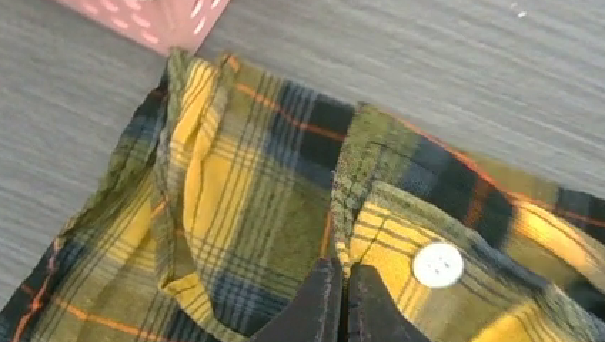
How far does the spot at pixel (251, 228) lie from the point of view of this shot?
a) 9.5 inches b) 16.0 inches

a)

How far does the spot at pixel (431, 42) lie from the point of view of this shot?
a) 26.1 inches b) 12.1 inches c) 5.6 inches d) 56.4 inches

b)

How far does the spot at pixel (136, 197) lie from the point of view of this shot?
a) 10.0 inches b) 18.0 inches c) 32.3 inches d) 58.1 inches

a)

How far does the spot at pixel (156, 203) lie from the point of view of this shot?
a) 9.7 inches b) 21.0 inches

a)

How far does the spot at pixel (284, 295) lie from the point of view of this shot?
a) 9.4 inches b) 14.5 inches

a)

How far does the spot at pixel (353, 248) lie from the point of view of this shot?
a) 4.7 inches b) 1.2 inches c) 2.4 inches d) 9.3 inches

d)

